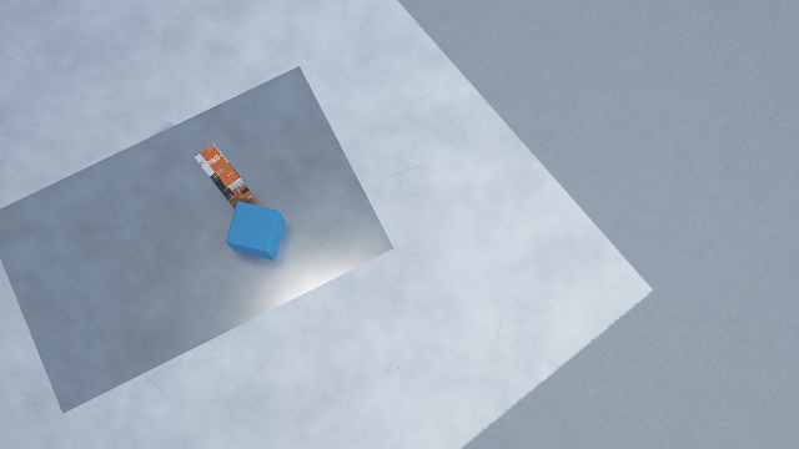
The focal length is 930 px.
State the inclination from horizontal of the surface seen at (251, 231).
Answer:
0°
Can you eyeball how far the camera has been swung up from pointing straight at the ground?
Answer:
14°
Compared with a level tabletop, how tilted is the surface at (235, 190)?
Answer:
89°
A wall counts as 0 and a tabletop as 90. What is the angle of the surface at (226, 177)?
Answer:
89°
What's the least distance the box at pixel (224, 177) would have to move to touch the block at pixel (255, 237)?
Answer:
0.010 metres
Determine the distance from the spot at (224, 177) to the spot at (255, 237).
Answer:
0.073 metres
